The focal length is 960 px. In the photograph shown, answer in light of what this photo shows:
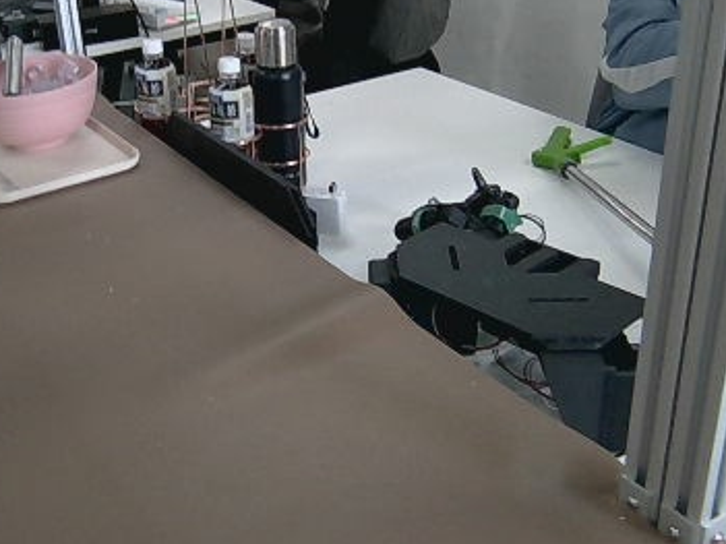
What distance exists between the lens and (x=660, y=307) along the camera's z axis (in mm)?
608

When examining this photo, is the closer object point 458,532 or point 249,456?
point 458,532

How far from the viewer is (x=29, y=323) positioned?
924 millimetres

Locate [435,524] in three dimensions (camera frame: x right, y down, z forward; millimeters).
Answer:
(49, 175, 680)

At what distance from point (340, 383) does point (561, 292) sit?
236mm

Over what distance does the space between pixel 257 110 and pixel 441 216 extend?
0.38 meters

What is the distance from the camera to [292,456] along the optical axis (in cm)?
74.5

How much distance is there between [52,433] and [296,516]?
22.6cm

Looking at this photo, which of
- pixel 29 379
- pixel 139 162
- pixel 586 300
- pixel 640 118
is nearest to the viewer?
pixel 29 379

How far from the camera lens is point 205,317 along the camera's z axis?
92.5cm

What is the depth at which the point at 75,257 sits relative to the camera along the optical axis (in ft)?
3.41

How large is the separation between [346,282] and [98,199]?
0.39 meters

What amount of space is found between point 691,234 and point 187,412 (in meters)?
0.42

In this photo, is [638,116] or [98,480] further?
[638,116]

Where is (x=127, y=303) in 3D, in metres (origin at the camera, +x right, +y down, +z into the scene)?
(-0.238, 0.032, 0.952)

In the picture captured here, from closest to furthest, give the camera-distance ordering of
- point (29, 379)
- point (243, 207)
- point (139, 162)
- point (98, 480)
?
point (98, 480), point (29, 379), point (243, 207), point (139, 162)

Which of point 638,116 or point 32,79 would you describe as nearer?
point 32,79

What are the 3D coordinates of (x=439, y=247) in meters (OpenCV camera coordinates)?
(0.078, -0.026, 1.003)

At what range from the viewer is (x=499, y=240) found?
1.01 meters

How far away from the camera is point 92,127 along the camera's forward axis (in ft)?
4.57

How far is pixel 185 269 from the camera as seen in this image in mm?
1010

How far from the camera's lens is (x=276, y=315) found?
0.93 m

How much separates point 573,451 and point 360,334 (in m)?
0.23
